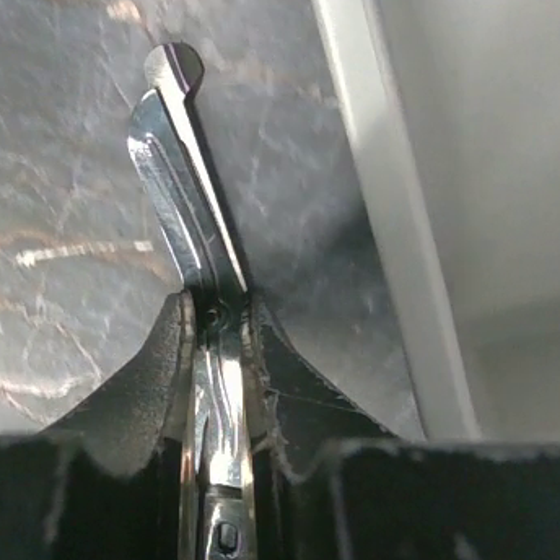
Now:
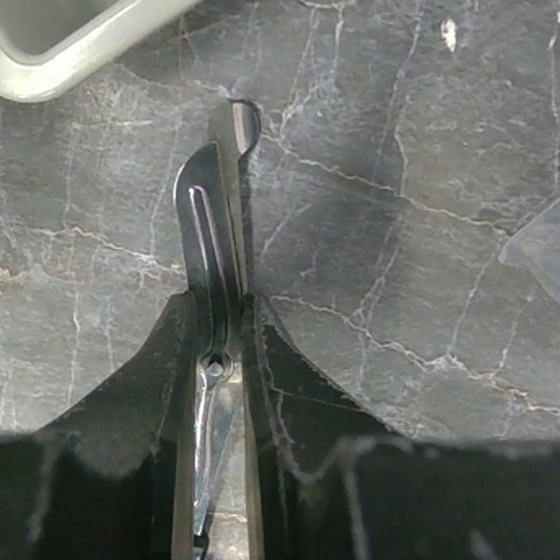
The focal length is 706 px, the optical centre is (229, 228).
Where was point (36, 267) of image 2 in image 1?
hidden
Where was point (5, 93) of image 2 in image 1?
hidden
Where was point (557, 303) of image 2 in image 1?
out of view
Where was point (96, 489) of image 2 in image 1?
on the gripper
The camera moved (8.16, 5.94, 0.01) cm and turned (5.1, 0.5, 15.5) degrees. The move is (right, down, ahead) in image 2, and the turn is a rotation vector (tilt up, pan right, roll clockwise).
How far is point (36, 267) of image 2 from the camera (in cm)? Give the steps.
Match in image 1: hidden, so can't triangulate
Depth: about 15.8 cm
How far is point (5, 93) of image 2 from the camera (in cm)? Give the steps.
Match in image 1: hidden, so can't triangulate
Depth: about 11.3 cm
